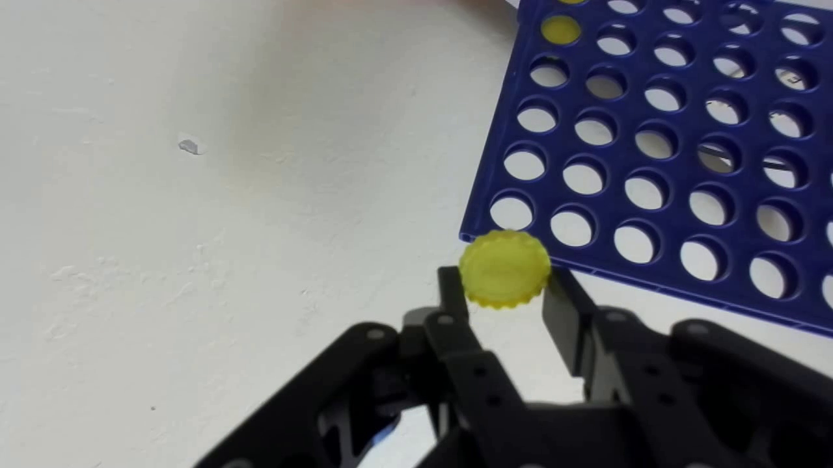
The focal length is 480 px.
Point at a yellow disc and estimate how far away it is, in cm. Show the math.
Position in the image: (504, 260)
Opposite edges: (505, 231), (505, 306)
Size in pixels = 306 - 231 = 75 px
Actual size ≈ 2.7 cm
Distance = focal length × actual size / size in pixels = 480 × 2.7 / 75 = 17.3 cm
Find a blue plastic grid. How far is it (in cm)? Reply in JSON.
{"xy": [742, 31], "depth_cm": 29.7}
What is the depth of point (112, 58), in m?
0.32
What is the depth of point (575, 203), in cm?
26.7
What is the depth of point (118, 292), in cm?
31.1
